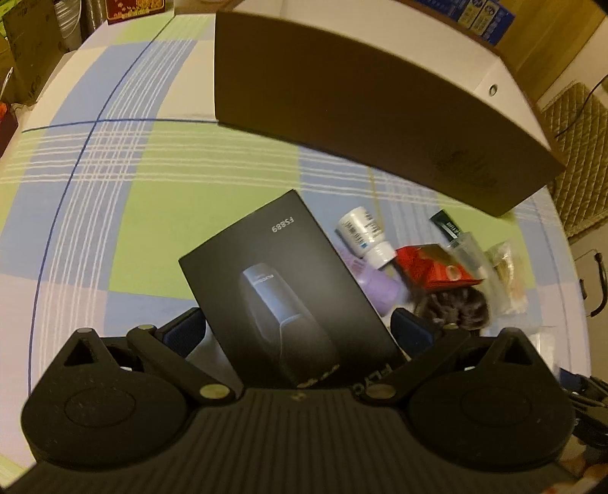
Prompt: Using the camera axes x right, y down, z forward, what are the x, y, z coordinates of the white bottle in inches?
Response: (1.8, -0.3, 8.1)

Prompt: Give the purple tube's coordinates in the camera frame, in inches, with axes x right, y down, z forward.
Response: (2.1, 1.2, 7.2)

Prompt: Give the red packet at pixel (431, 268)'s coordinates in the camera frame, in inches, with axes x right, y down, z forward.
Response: (3.6, 0.7, 7.1)

